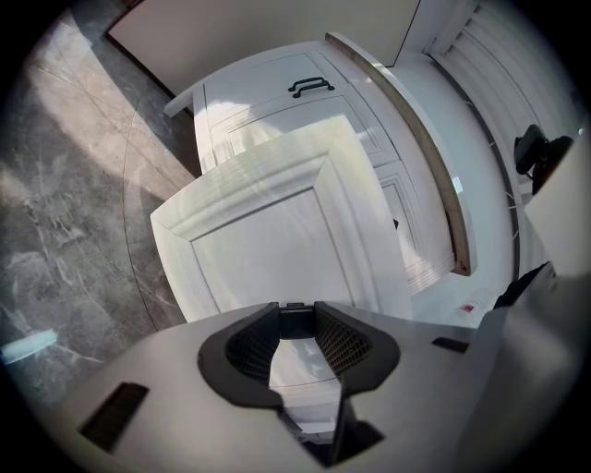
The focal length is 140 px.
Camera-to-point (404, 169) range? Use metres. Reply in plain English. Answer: Somewhere near 0.290 metres.
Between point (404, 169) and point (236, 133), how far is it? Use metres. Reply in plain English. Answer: Around 0.459 metres.
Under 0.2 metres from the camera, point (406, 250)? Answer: no
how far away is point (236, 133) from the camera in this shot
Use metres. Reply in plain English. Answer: I'd say 0.317 metres.
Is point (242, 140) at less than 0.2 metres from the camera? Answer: no
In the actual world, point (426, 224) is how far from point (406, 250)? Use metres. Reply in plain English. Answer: Just about 0.095 metres.
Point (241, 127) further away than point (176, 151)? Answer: no
